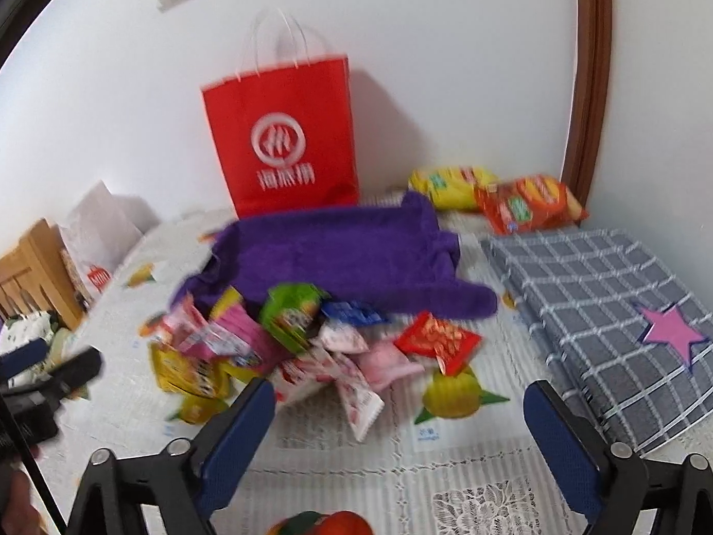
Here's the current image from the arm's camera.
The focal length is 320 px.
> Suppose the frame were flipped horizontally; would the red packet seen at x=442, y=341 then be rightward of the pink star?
yes
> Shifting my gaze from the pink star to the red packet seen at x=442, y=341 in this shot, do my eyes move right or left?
left
